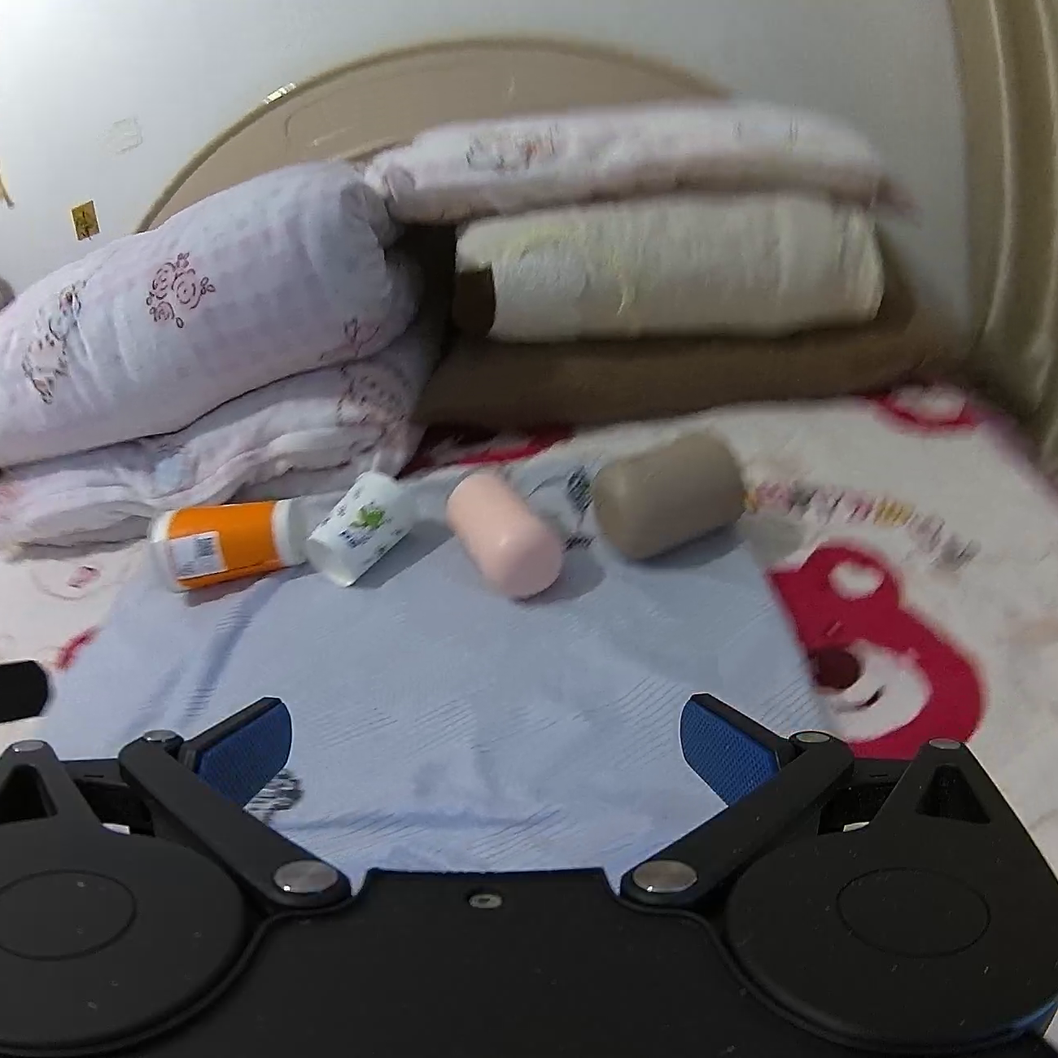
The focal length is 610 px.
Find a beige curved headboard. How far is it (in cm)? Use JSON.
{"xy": [491, 90], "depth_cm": 77.4}
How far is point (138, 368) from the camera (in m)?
0.542
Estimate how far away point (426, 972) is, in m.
0.043
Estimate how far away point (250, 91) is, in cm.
82.1
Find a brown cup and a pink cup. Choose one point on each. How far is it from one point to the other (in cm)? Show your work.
Brown cup: at (670, 495), depth ≈ 42.1 cm
Pink cup: at (507, 546), depth ≈ 42.8 cm
Difference across the image ≈ 12.3 cm
Depth difference = 42.8 − 42.1 = 0.7 cm
Total distance = √(difference across the image² + depth difference²) = √(12.3² + 0.7²) = 12.3 cm
